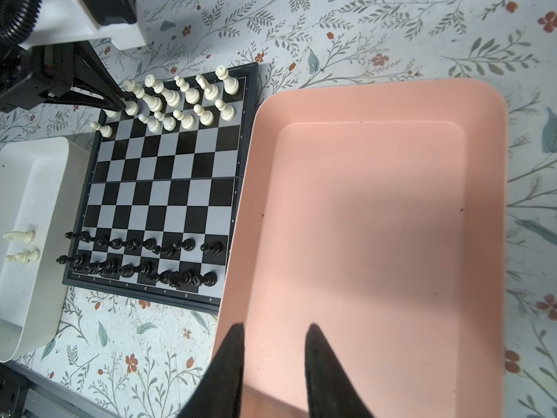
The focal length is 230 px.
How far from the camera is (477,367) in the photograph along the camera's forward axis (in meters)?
0.158

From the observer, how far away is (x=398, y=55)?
0.227 meters

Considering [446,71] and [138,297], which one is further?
[138,297]

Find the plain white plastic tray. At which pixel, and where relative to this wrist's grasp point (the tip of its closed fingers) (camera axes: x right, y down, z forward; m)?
(44, 162), offset (-0.397, -0.122, 0.296)

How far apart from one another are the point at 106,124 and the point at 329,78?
0.307m

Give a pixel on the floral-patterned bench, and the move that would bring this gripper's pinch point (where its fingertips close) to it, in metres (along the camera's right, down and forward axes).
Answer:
(387,35), offset (0.112, -0.212, 0.139)

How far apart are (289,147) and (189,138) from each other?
4.65 inches

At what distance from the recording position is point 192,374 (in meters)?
0.239

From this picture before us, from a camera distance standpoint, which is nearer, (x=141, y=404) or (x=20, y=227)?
(x=141, y=404)

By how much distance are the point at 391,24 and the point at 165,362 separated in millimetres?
404

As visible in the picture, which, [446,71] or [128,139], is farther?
[128,139]

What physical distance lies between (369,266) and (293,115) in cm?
15.4

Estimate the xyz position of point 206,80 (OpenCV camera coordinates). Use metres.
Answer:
(-0.079, -0.132, 0.253)

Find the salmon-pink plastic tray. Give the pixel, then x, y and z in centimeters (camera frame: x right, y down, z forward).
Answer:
[369,216], at (8.0, 0.6, 20.8)

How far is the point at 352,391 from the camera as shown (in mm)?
63

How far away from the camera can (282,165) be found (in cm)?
24.4

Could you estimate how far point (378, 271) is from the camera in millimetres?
198

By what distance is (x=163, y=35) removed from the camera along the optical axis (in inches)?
13.85

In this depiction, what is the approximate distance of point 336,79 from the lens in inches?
9.62

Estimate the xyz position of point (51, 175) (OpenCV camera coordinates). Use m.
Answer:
(-0.372, -0.051, 0.378)
